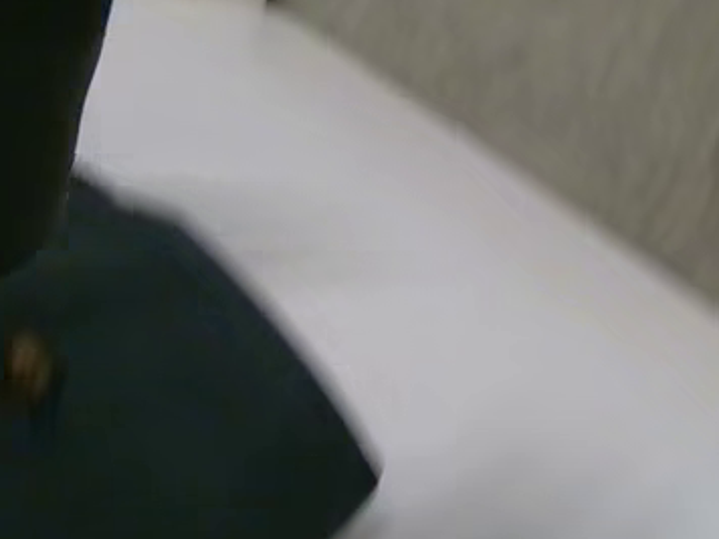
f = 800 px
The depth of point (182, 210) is 19.3 in.
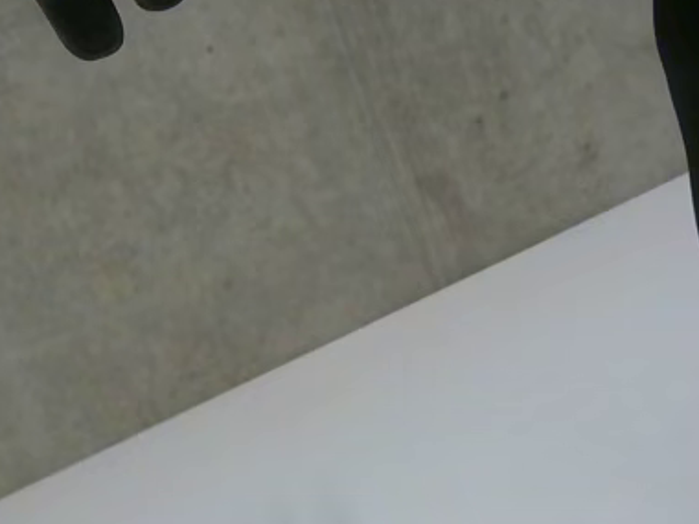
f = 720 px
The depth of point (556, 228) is 31.9 in.
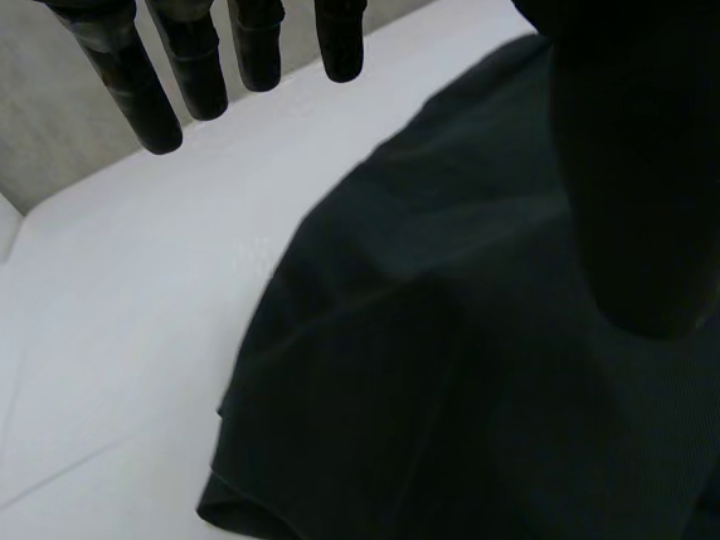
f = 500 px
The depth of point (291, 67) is 29.3 in.
